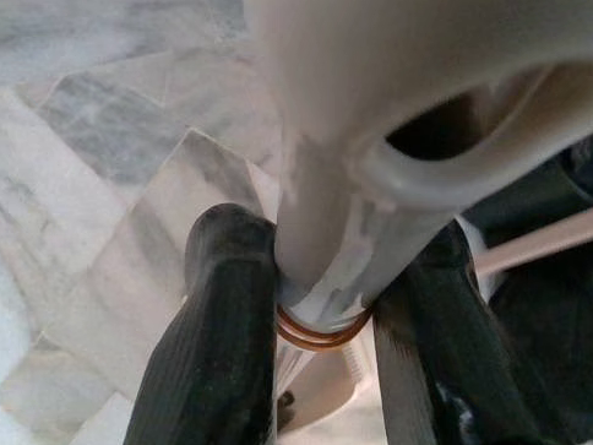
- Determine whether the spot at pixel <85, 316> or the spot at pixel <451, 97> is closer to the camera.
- the spot at pixel <451, 97>
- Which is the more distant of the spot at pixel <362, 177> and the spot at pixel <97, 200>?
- the spot at pixel <97, 200>
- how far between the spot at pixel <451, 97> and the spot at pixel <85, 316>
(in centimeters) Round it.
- 74 centimeters
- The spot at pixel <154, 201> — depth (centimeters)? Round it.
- 82 centimeters
